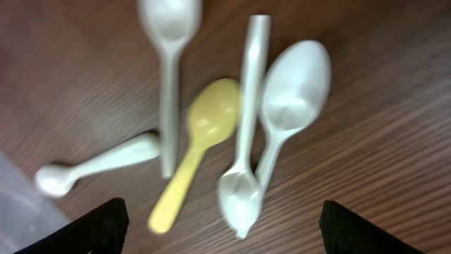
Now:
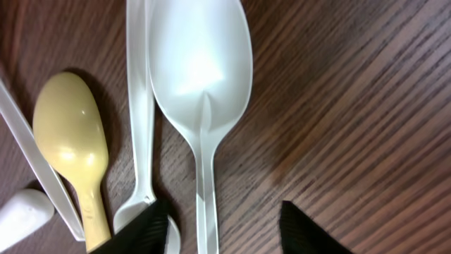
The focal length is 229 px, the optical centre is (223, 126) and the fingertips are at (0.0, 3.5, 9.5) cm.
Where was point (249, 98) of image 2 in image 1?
[314, 116]
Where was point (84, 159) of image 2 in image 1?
[211, 128]
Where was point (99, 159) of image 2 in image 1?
[220, 134]
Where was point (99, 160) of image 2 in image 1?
[220, 134]
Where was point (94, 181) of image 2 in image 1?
[205, 143]
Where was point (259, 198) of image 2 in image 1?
[300, 180]
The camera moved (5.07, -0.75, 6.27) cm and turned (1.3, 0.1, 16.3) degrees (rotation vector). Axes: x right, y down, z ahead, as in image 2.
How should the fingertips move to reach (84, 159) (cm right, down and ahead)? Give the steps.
In image 1: (211, 128)
Lens distortion: small
With the camera's turn undone = (211, 128) rotated by (-1.3, -0.1, -16.3) degrees = (212, 136)
Shift in x = 212 − 84 = 128 px
Pixels from centre = 212 − 223 = -11 px
Depth = (focal length × move right − pixels from centre × move ahead) / shift = (229 × 5.07 − (-11) × 6.27) / 128 = (1161.03 − (-68.97)) / 128 = 1230 / 128 = 9.6 cm
Right of the camera = (x − centre x) × depth / focal length = (84 − 223) × 9.6 / 229 = -5.8 cm
Down from the camera = (y − centre y) × depth / focal length = (159 − 126) × 9.6 / 229 = 1.4 cm
Offset = (right, down, depth) − fingertips = (-5.8, 1.4, 9.6) − (0.0, 3.5, 9.5) = (-5.8, -2.1, 0.1) cm
Between the fingers? no
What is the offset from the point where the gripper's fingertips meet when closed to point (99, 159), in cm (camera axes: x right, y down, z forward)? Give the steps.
In image 1: (220, 134)
Lens distortion: small
With the camera's turn undone = (220, 134) rotated by (-1.3, -0.1, -16.3) degrees = (223, 140)
Shift in x = 223 − 99 = 124 px
Pixels from centre = 223 − 223 = 0 px
Depth = (focal length × move right − pixels from centre × move ahead) / shift = (229 × 5.07 − 0 × 6.27) / 124 = (1161.03 − 0) / 124 = 1161.03 / 124 = 9.4 cm
Right of the camera = (x − centre x) × depth / focal length = (99 − 223) × 9.4 / 229 = -5.1 cm
Down from the camera = (y − centre y) × depth / focal length = (159 − 126) × 9.4 / 229 = 1.4 cm
Offset = (right, down, depth) − fingertips = (-5.1, 1.4, 9.4) − (0.0, 3.5, 9.5) = (-5.1, -2.1, -0.1) cm
Between the fingers? no
